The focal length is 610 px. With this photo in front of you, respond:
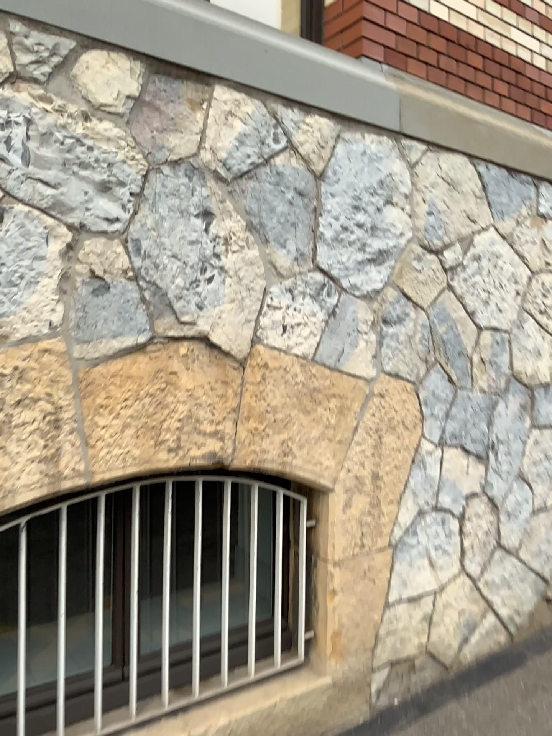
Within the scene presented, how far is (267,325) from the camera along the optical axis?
2002mm

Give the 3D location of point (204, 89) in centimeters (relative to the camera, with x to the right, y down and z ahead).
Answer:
(-21, -82, 185)

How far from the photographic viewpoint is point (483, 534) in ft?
8.75

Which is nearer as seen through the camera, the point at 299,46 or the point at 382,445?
the point at 299,46

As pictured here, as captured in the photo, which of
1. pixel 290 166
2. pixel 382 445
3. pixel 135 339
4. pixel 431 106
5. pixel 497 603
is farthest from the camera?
pixel 497 603

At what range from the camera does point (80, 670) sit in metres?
1.90

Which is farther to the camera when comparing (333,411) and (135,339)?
(333,411)

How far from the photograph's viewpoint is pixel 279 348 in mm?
2025

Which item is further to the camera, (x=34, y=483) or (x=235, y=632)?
(x=235, y=632)

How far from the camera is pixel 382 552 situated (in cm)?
231

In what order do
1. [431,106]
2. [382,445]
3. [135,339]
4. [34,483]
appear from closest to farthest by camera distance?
[34,483], [135,339], [382,445], [431,106]

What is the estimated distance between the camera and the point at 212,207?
73.9 inches

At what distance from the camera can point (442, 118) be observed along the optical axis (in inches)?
98.5

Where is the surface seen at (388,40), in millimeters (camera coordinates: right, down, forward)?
(455, -1285, 2455)

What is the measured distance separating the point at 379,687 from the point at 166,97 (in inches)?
86.9

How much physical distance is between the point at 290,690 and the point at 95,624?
750 millimetres

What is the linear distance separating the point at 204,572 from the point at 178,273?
3.86ft

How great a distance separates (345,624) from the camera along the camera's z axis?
7.29 feet

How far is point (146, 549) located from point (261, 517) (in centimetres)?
47

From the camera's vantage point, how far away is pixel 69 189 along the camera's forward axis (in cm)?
162

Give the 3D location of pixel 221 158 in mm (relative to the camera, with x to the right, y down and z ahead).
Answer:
(-166, -625, 1891)

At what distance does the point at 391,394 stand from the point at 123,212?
118 centimetres

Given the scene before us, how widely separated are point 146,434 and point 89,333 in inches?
13.0
